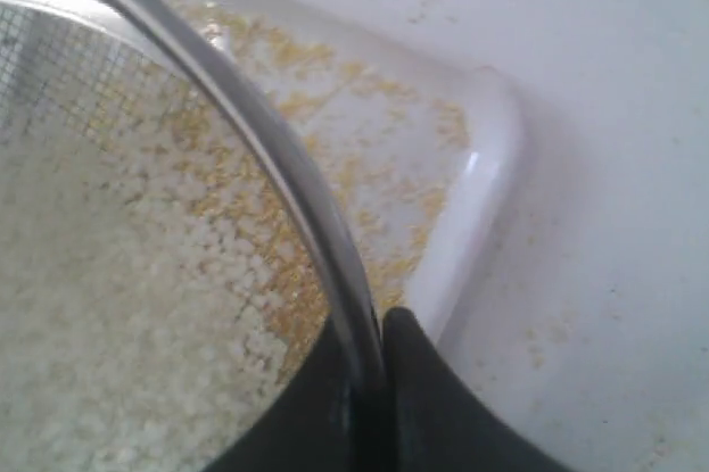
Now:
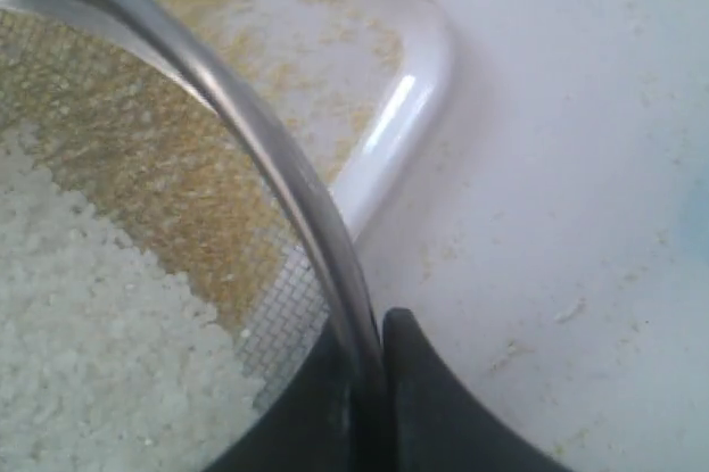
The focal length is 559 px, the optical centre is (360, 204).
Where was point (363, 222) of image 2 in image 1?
[449, 309]
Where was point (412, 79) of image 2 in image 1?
[481, 149]
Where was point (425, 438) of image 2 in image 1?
on the gripper
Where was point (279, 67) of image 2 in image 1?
[346, 163]
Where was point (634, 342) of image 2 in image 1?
out of view
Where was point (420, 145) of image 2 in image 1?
[504, 219]
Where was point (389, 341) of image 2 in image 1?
on the gripper
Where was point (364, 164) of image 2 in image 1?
[445, 247]
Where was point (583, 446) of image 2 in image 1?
out of view
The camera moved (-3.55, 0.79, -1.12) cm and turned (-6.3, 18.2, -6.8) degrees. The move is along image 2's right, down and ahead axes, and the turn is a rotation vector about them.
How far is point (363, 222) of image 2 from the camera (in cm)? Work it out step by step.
Same point in image 1: (449, 309)
Lens distortion: small
With the camera's turn undone = (449, 309) rotated by (6.3, -18.2, 6.8) degrees = (261, 245)
Parallax in x = 261 - 363 = -102 px
Pixels from centre = 261 - 360 = -99 px
Depth = (focal length * move right - pixels from centre * move ahead) / parallax = (559 * (-3.55) - (-99) * (-1.12)) / (-102) = (-1984.45 - 110.88) / (-102) = -2095.33 / (-102) = 20.5 cm
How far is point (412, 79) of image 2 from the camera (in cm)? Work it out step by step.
Same point in image 1: (481, 149)
Lens distortion: small
With the camera's turn undone = (481, 149) rotated by (6.3, -18.2, 6.8) degrees = (311, 92)
Parallax in x = 311 - 412 = -101 px
Pixels from centre = 311 - 360 = -49 px
Depth = (focal length * move right - pixels from centre * move ahead) / parallax = (559 * (-3.55) - (-49) * (-1.12)) / (-101) = (-1984.45 - 54.88) / (-101) = -2039.33 / (-101) = 20.2 cm
